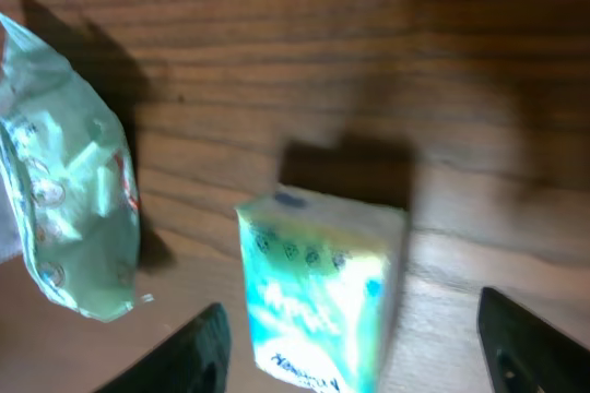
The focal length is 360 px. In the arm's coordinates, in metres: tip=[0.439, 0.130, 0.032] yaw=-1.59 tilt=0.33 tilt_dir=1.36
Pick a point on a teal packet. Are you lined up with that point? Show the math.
Teal packet: at (62, 151)
Spot straight below the gripper: (349, 308)
Gap right in the picture ≈ -0.103 m
Gap up in the picture ≈ 0.038 m
Picture right, in the arm's axes = (cos(yaw), sin(yaw)) = (cos(-1.59), sin(-1.59)) = (-0.019, -1.000)
Picture up, in the arm's axes = (-sin(yaw), cos(yaw)) = (1.000, -0.019)
Move = gap right × picture right + gap up × picture up = -0.103 × (-0.019, -1.000) + 0.038 × (1.000, -0.019) = (0.040, 0.102) m
Target = tip + move = (0.439, 0.130) + (0.040, 0.102) = (0.479, 0.232) m
Distance to move = √(0.040² + 0.102²) = 0.110 m
Lined up (within 0.02 m)? 0.110 ≥ 0.02, so no
